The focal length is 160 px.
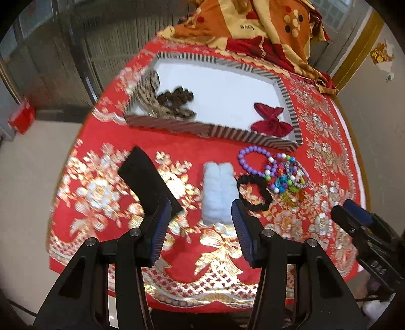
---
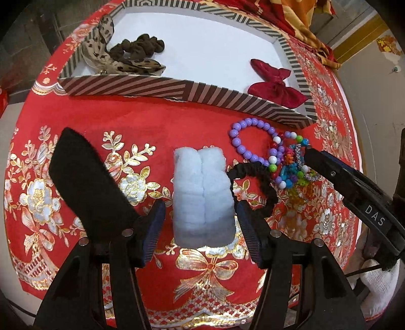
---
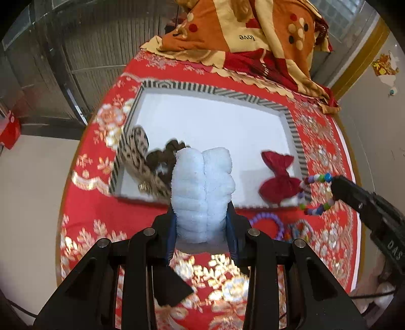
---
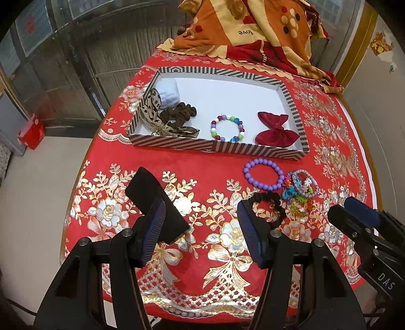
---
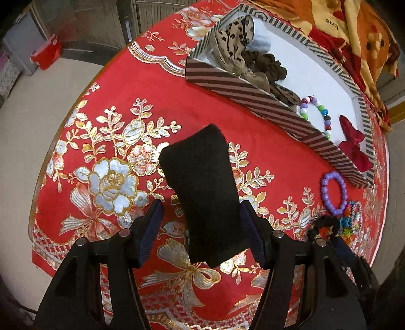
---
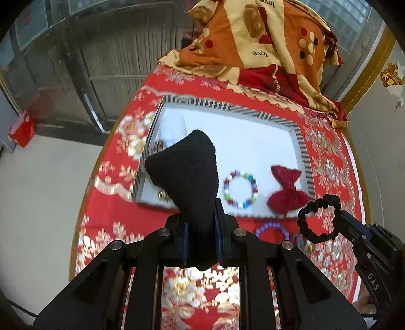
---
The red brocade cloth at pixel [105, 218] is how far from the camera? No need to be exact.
22 centimetres
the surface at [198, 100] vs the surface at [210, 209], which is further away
The surface at [198, 100]
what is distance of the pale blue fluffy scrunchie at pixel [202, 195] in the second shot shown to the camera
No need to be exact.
11 centimetres
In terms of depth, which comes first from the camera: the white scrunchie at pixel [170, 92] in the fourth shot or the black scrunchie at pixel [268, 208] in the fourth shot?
The black scrunchie
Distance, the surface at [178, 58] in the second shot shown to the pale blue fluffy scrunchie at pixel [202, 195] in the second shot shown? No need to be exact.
18 centimetres
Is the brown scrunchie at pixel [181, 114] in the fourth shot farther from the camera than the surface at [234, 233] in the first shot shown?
Yes
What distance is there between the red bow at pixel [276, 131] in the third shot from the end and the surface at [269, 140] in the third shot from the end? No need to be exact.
3 centimetres
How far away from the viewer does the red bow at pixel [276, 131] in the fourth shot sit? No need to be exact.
27 centimetres
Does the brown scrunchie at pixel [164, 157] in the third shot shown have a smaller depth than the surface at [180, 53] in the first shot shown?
Yes
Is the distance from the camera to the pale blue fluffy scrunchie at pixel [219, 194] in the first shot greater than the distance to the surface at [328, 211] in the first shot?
No
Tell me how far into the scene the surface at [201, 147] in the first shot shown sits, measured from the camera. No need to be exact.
26 centimetres
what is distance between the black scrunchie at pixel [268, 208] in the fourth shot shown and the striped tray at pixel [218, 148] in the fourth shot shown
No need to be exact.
13 centimetres
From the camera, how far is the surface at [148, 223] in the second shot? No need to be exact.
9 centimetres
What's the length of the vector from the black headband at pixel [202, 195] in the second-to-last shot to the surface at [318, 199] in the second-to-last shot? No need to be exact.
16 centimetres
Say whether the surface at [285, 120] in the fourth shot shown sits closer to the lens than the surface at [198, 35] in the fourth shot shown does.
Yes
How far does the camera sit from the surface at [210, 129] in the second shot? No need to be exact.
16 centimetres
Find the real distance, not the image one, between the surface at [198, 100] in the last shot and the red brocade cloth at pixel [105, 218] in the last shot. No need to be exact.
30 centimetres
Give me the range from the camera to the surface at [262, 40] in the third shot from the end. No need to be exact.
42 centimetres
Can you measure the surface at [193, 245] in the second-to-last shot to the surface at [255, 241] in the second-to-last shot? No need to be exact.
5 centimetres
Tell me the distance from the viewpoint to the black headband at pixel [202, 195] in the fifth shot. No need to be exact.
11 centimetres
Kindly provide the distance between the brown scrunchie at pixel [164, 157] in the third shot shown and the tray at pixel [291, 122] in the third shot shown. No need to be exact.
28 centimetres
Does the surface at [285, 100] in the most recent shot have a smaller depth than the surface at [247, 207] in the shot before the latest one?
No
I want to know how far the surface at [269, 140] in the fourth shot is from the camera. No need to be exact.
26 centimetres
